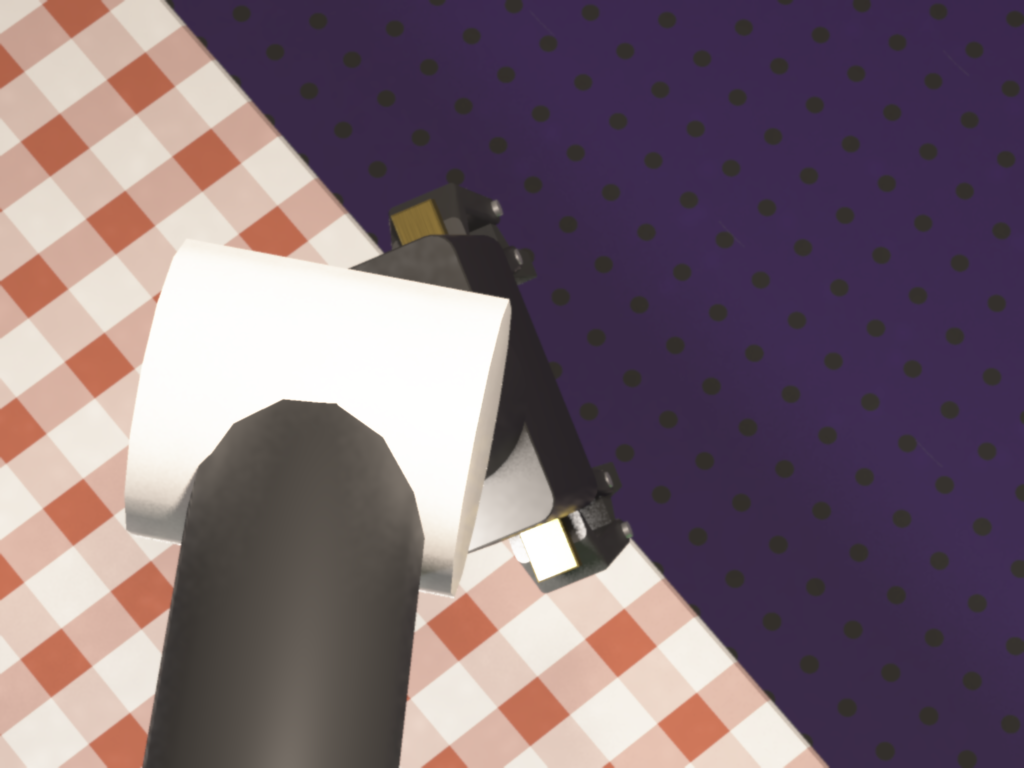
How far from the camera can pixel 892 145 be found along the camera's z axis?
2622 mm

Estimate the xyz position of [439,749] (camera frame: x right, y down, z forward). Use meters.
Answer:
(-0.027, 0.134, 1.519)

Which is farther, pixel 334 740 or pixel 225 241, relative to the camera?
pixel 225 241

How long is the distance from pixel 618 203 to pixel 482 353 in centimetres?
170.4

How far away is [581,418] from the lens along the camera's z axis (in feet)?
8.381

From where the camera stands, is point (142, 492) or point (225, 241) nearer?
point (142, 492)

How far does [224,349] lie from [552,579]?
241 millimetres

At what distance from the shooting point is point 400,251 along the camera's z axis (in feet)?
3.452

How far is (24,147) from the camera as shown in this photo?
160.1 centimetres

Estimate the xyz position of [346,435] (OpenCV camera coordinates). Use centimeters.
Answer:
(-3.6, 1.1, 89.4)

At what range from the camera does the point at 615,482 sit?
119.1 centimetres

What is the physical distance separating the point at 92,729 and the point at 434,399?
2.119 ft

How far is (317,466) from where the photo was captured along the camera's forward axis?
0.885m

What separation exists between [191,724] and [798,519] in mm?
1716

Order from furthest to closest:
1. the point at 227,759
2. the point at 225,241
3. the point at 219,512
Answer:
1. the point at 225,241
2. the point at 219,512
3. the point at 227,759

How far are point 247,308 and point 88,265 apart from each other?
68.4 cm

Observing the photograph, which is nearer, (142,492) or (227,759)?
(227,759)

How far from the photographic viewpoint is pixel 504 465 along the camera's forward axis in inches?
41.29

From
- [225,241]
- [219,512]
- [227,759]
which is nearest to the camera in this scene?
[227,759]

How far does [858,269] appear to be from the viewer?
2.592m

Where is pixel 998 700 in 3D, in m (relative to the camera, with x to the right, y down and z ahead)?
(0.292, 0.190, 2.494)

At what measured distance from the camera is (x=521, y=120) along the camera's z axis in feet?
8.610

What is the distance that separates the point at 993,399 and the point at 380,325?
168.5 centimetres
